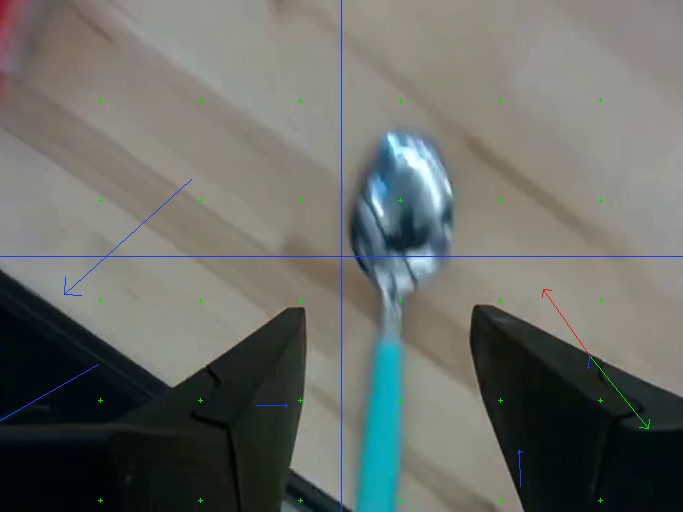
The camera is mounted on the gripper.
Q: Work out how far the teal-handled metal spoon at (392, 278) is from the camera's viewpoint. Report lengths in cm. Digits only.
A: 18.6
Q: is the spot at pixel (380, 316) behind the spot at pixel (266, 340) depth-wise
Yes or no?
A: Yes.
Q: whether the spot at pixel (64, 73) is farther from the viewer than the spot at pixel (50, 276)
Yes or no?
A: No.
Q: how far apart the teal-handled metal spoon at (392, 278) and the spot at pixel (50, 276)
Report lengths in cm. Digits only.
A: 17.4
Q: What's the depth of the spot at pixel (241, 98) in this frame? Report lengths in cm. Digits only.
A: 18.4
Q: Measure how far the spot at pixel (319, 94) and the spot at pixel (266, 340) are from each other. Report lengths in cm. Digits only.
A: 11.8
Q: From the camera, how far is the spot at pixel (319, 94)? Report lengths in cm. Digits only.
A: 17.7
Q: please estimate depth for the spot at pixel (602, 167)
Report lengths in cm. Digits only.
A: 16.3
